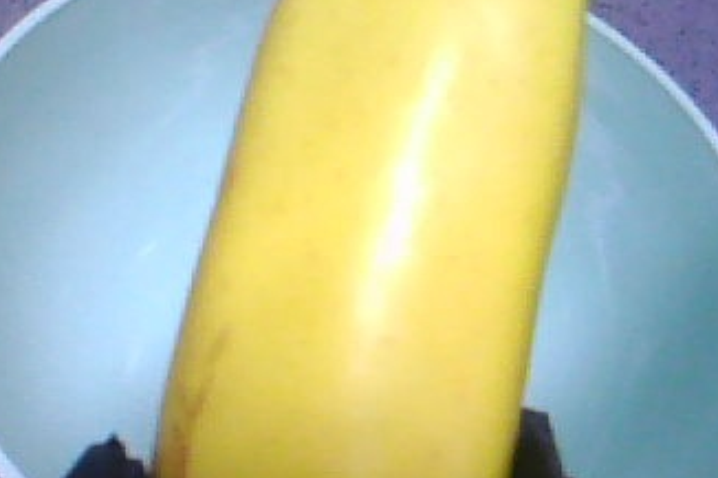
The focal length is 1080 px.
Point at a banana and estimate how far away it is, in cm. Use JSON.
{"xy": [364, 364], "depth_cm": 9.9}
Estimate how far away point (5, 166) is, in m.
0.261
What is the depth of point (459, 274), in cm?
10.3
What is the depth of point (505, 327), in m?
0.106
